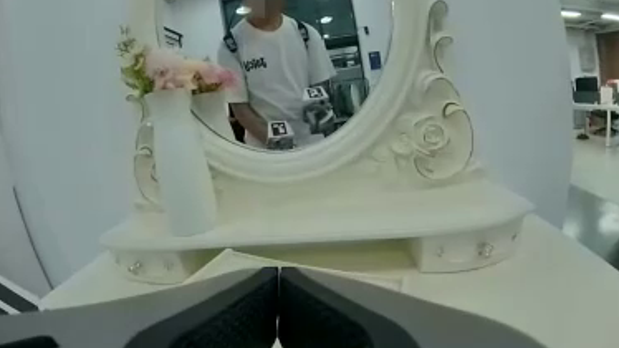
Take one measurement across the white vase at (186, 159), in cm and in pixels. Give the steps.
Real span ≈ 8.0 cm
Endpoints: (156, 165), (204, 157)
Apparent span = sqrt((204 - 156)^2 + (165 - 157)^2) = 49 px
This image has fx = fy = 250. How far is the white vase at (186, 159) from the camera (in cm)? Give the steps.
Distance from the camera = focal length * real span / apparent span = 250 * 8.0 / 49 = 40.8 cm
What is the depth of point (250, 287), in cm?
8.6
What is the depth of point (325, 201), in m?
0.432
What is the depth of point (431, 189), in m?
0.395
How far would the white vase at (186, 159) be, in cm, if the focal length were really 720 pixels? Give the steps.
Distance from the camera = focal length * real span / apparent span = 720 * 8.0 / 49 = 117.6 cm
